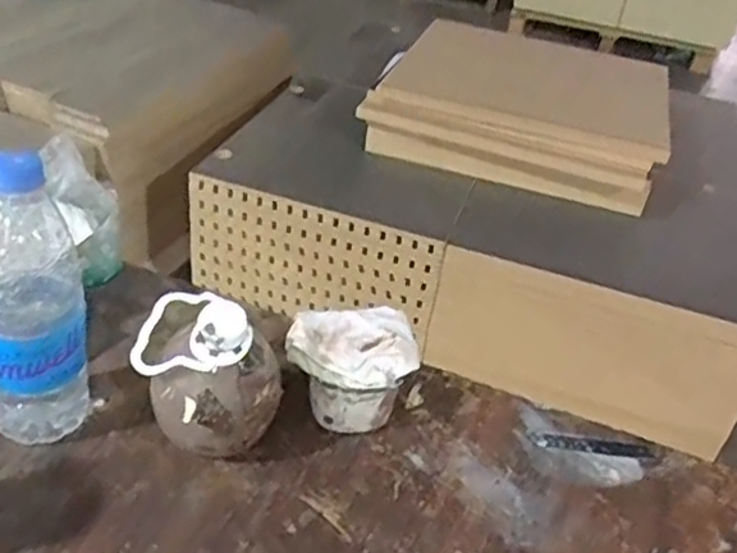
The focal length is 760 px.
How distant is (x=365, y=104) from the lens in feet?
4.849

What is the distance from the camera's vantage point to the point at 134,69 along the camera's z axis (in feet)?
6.367

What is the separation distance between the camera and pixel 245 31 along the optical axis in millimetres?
1878

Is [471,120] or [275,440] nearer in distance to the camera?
[275,440]

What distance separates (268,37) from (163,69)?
0.293 meters

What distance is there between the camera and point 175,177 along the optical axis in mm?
1694

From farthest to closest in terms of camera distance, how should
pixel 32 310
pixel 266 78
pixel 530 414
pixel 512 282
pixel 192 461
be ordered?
pixel 266 78, pixel 512 282, pixel 530 414, pixel 192 461, pixel 32 310

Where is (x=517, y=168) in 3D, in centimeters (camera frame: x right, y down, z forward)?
(28.2, -20.5, 143.7)

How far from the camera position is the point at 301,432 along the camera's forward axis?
578 millimetres

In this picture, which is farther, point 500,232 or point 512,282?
point 500,232

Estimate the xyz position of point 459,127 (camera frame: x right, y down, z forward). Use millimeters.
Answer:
(175, -285, 1451)

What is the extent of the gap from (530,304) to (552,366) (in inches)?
5.93

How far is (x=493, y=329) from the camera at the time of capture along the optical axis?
54.76 inches

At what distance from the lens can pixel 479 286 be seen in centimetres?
134.6

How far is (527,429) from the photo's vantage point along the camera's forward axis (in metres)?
0.612

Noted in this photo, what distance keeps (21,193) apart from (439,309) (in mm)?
1015

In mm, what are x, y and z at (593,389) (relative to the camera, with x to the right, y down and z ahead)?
(418, 211, 1412)

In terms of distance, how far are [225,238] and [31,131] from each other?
0.432 m

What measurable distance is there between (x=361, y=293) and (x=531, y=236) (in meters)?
0.432

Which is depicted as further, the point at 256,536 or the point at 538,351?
the point at 538,351

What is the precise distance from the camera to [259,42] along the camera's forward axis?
188.1 centimetres

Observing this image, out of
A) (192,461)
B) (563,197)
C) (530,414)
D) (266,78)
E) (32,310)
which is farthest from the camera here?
(266,78)

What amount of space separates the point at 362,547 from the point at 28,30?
5.915 feet
